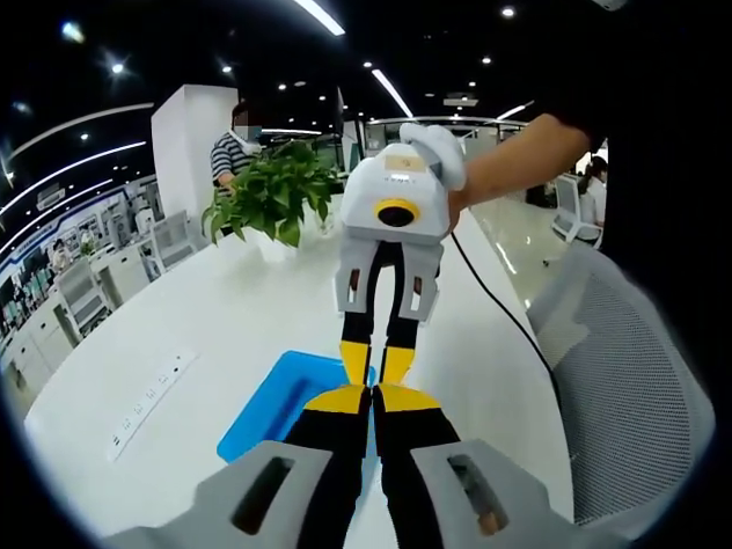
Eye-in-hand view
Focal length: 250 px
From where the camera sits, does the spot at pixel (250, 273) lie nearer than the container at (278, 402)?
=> no
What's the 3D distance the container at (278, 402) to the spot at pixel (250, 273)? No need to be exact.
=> It's about 48 centimeters.
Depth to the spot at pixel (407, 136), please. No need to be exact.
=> About 15 centimeters.
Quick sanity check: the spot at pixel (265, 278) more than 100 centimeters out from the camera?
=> no
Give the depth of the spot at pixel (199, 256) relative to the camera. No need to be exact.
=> Approximately 88 centimeters.
